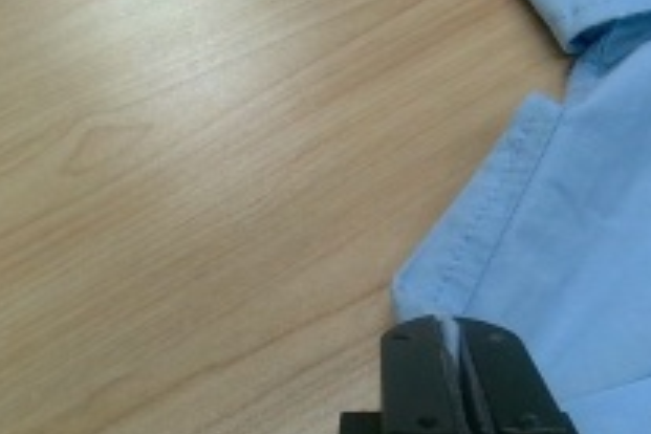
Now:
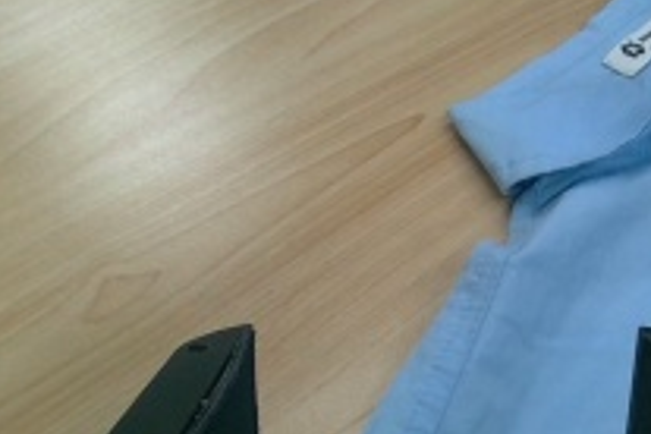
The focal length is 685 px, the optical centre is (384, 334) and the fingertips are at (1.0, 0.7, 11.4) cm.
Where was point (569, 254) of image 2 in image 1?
[637, 117]
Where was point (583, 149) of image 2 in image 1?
out of view
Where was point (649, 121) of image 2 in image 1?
out of view
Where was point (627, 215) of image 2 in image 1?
out of view
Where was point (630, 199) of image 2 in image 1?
out of view
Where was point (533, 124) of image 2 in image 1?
out of view
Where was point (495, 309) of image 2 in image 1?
[542, 172]
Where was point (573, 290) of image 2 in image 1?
[638, 160]
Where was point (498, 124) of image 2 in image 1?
out of view
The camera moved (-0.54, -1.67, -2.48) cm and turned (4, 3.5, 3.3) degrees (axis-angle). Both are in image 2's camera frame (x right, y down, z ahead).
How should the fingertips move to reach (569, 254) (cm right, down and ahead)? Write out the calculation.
Same point in image 1: (637, 117)
Lens distortion: small
Corrected for the turn = (637, 117) rotated by (-4, -3.5, -3.3) degrees = (575, 160)
Disparity in y = 160 - 254 = -94 px
Pixels from centre = 160 - 334 = -174 px
Depth = (focal length * move down - pixels from centre * move ahead) / disparity = (685 * (-1.67) - (-174) * (-2.48)) / (-94) = (-1143.95 - 431.52) / (-94) = -1575.47 / (-94) = 16.8 cm
Right of the camera = (x - centre x) * depth / focal length = (569 - 384) * 16.8 / 685 = 4.5 cm
Down from the camera = (y - centre y) * depth / focal length = (254 - 334) * 16.8 / 685 = -2.0 cm
From the fingertips = (right, down, depth) - fingertips = (4.5, -2.0, 16.8) - (1.0, 0.7, 11.4) = (3.5, -2.7, 5.4) cm
Between the fingers? no
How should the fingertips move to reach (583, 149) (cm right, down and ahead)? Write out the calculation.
Same point in image 1: out of view, so can't triangulate
Depth: about 17.5 cm
Right of the camera = (x - centre x) * depth / focal length = (583 - 384) * 17.5 / 685 = 5.1 cm
Down from the camera = (y - centre y) * depth / focal length = (149 - 334) * 17.5 / 685 = -4.7 cm
From the fingertips = (right, down, depth) - fingertips = (5.1, -4.7, 17.5) - (1.0, 0.7, 11.4) = (4.1, -5.4, 6.1) cm
Between the fingers? no
